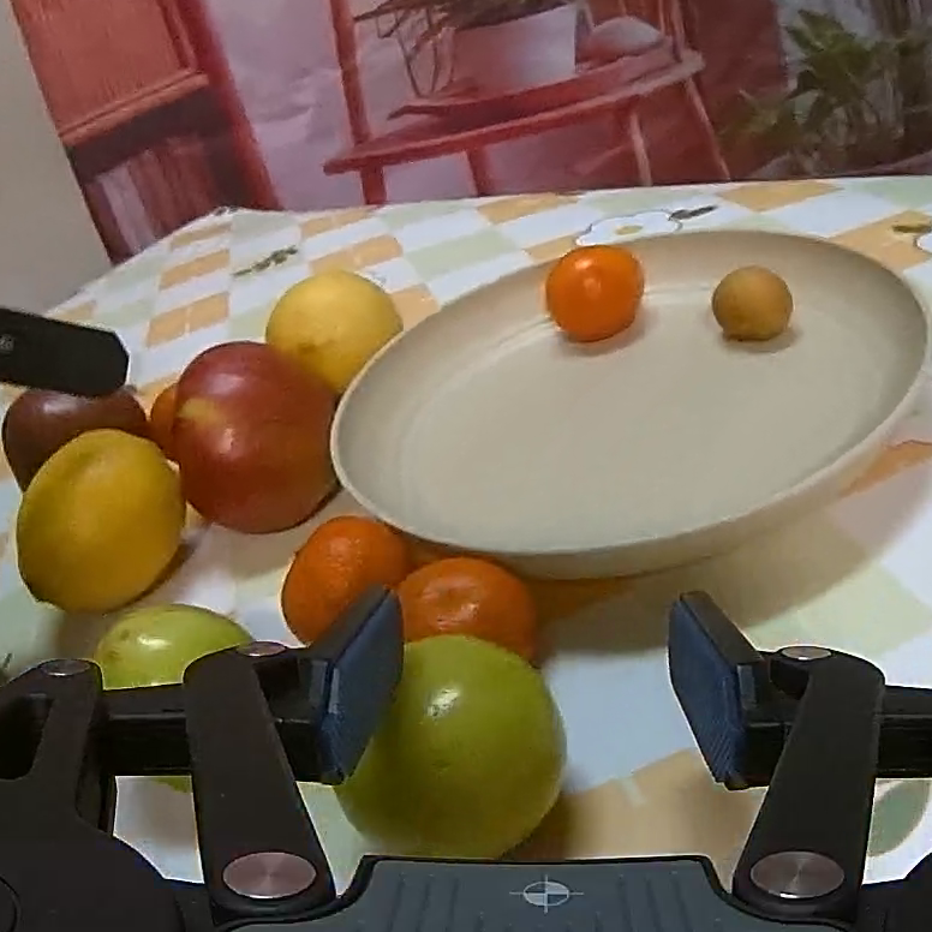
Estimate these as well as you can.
(1) The small brown round fruit located at (753, 303): which way does the lemon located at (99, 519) have to move to get there, right or left?
Solution: Right
(2) What 3D move in camera directions (left/right, up/down, forward/back) takes the orange located at (352, 557) to the position of the plate located at (652, 449)?
Solution: 82 mm to the right, 24 mm up, 59 mm forward
(3) Is the small brown round fruit located at (753, 303) more than 70 mm wide from edge to edge? Write 1 for yes and 0 for no.
Solution: 0
